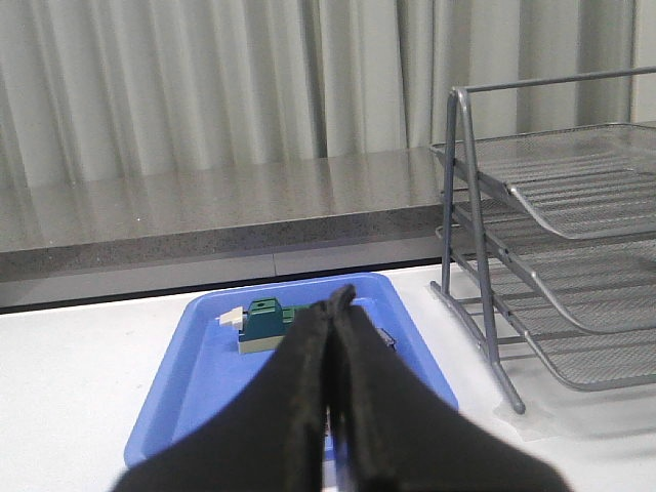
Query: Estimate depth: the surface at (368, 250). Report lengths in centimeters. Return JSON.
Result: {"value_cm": 76.9}
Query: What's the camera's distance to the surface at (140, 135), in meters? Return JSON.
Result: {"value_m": 1.281}
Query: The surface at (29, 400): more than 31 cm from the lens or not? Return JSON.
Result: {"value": true}
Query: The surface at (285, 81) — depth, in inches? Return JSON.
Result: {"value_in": 50.1}
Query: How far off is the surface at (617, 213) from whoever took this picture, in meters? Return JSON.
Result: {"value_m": 0.419}
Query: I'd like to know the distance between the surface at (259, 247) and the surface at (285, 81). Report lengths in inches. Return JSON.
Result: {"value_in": 25.6}
